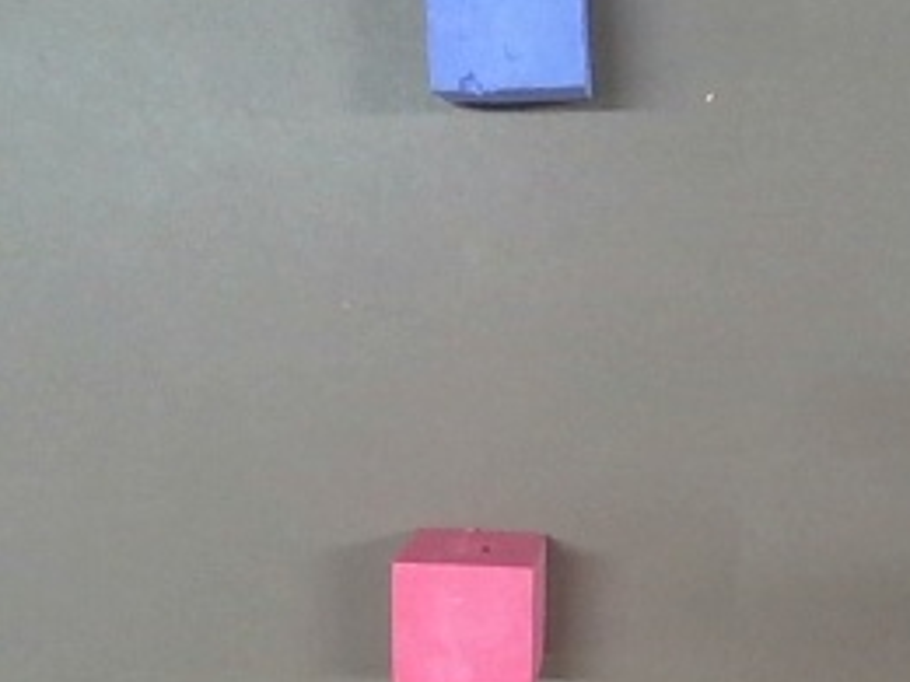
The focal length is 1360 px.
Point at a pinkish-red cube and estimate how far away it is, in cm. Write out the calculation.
Pixel: (467, 585)
Endpoints: (393, 613), (544, 613)
Size in the image = 544 - 393 = 151 px
Real size: about 6.3 cm
Distance from the camera = focal length * real size / size in the image = 1360 * 6.3 / 151 = 56.7 cm
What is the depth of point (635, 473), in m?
0.613
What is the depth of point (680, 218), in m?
0.591
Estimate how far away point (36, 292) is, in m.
0.603
